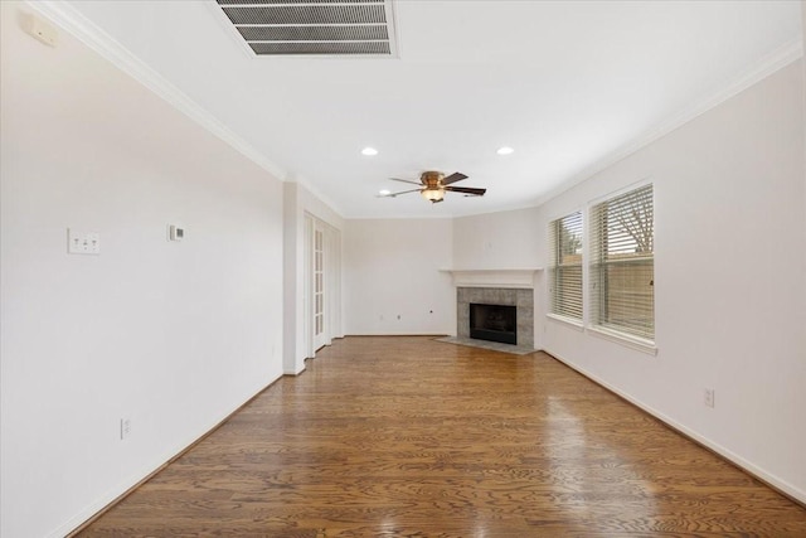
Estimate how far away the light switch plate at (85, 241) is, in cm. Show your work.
Edges: (67, 241), (99, 241)
Physical size: about 16.2 cm
Apparent size = 99 - 67 = 32 px
Focal length: about 350 px
Depth = focal length * physical size / apparent size = 350 * 16.2 / 32 = 177.2 cm
